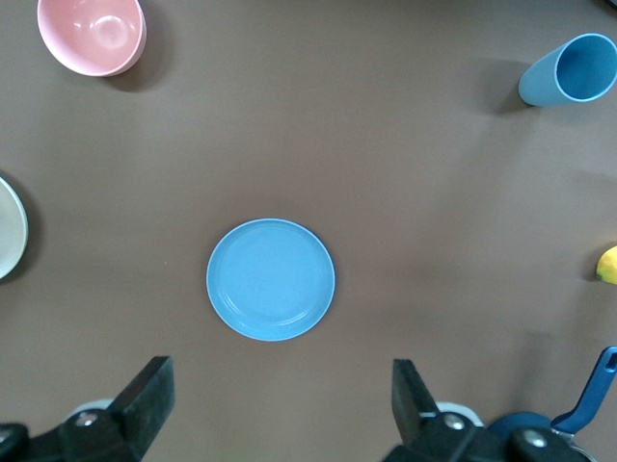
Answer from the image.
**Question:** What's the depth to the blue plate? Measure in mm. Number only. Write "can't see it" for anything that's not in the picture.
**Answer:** 599

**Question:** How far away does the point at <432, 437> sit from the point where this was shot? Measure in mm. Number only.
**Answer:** 98

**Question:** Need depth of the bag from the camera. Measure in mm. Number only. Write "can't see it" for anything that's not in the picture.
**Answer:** can't see it

